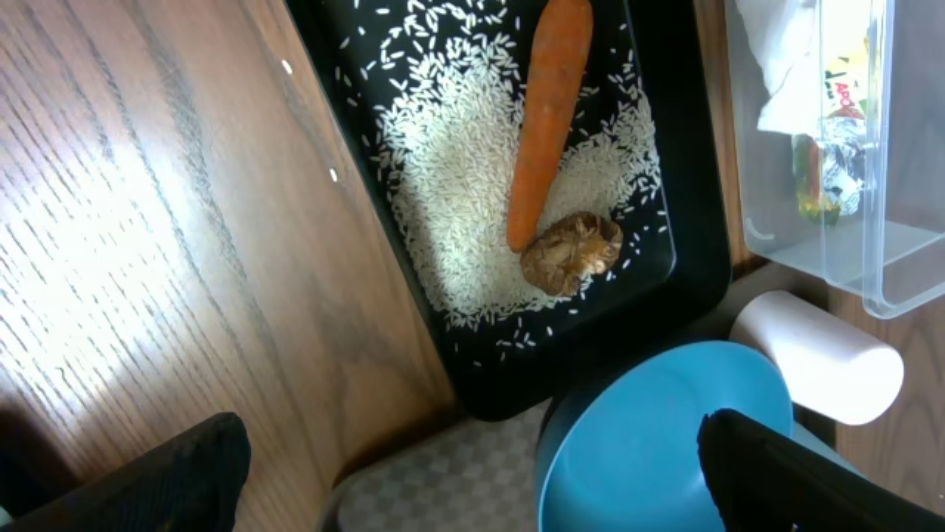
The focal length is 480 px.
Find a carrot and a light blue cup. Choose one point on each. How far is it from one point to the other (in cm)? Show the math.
Carrot: at (566, 22), depth ~ 23.4 cm
Light blue cup: at (617, 479), depth ~ 37.5 cm
Gap in the image plane ~ 29.4 cm
Depth gap = 37.5 - 23.4 = 14.1 cm
Straight-line distance = sqrt(gap in the image plane**2 + depth gap**2) = sqrt(29.4**2 + 14.1**2) = 32.6 cm
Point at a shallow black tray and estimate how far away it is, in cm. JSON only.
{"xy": [638, 305], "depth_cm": 32.7}
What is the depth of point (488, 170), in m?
0.269
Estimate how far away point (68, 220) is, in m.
0.218
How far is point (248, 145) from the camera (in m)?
0.232
